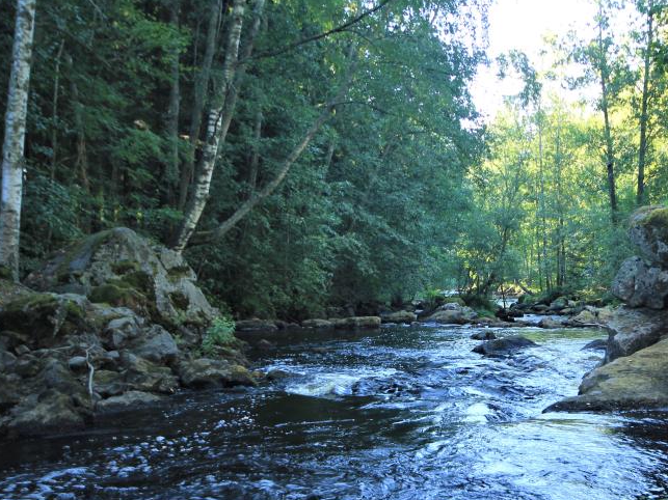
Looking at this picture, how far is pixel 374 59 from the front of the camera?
1630 centimetres

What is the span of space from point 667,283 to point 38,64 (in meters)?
14.1

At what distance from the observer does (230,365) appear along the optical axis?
1076 cm

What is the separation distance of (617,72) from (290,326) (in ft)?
68.7

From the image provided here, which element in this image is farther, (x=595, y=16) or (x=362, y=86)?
(x=595, y=16)

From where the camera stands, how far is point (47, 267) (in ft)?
41.4

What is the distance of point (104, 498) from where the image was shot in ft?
16.2

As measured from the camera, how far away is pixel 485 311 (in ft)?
97.9

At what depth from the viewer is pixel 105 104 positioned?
15861 millimetres

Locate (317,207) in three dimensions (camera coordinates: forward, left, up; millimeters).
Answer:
(20810, 533, 1511)

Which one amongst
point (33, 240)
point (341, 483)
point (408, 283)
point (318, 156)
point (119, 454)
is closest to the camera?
point (341, 483)

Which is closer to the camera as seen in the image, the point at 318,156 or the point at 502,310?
the point at 318,156

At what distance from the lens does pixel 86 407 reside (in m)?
7.82

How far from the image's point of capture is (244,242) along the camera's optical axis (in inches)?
813

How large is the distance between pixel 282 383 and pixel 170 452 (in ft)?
14.5

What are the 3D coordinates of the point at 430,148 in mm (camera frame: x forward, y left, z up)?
(28586, -5036, 5172)

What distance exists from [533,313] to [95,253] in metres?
25.8

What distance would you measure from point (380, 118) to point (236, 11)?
8.79 m

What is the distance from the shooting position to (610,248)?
2805 cm

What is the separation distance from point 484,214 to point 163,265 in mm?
27514

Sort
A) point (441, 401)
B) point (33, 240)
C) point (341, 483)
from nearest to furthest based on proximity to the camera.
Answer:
point (341, 483)
point (441, 401)
point (33, 240)

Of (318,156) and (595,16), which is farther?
(595,16)

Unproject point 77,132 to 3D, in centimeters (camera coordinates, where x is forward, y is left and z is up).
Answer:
(1453, 609, 280)
